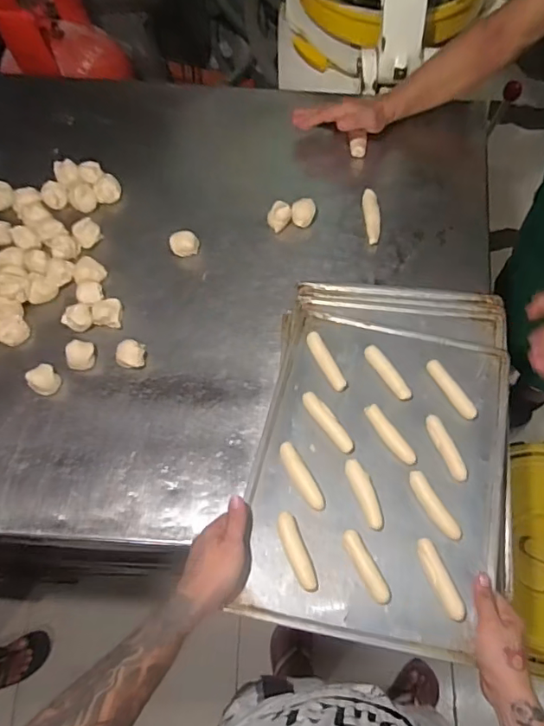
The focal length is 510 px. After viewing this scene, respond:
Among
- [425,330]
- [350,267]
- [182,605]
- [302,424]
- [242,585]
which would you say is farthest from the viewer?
[350,267]

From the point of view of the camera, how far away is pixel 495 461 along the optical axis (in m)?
0.662

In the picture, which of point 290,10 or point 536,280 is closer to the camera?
point 536,280

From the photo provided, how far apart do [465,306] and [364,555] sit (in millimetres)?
435

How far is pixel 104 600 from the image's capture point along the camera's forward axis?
4.831ft

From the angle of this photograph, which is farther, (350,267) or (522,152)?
(522,152)

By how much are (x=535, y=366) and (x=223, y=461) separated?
0.461 m

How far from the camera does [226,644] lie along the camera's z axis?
4.495 feet

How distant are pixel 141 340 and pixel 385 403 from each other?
1.320ft

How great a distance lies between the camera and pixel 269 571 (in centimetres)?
59.7

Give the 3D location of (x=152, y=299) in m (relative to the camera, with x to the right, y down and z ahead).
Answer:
(-0.190, -0.096, 0.899)

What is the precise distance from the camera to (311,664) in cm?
127.2

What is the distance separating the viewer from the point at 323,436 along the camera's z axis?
2.297ft

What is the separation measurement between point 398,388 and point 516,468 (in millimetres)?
450

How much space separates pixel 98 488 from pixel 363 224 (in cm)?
59.6

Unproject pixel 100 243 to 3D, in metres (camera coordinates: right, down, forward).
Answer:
(-0.277, -0.189, 0.934)

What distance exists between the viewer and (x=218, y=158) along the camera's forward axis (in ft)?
3.247

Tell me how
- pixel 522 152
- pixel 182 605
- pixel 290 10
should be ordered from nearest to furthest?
pixel 182 605, pixel 290 10, pixel 522 152

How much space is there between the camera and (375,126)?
0.940m

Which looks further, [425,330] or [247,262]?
[247,262]

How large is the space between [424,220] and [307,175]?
221 mm

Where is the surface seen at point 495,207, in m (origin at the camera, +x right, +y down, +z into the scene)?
(0.878, -0.599, 2.010)

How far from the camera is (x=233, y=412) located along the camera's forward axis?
2.627 ft
